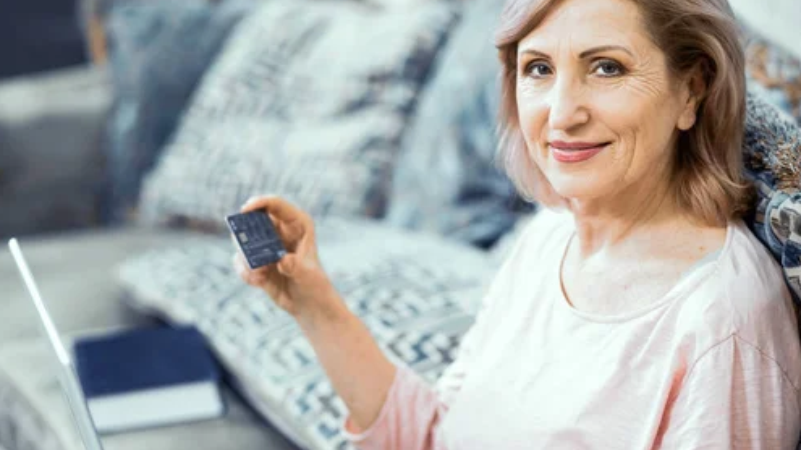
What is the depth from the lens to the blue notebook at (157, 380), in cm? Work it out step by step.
Edges: (79, 388), (217, 367)
Actual span across the line of sight ≈ 15.9 cm
Span in the image = √((217 - 79)² + (388 - 367)²) = 140 px
Focal length ≈ 1950 px
Depth = focal length · actual span / span in the image = 1950 · 15.9 / 140 = 221.5 cm
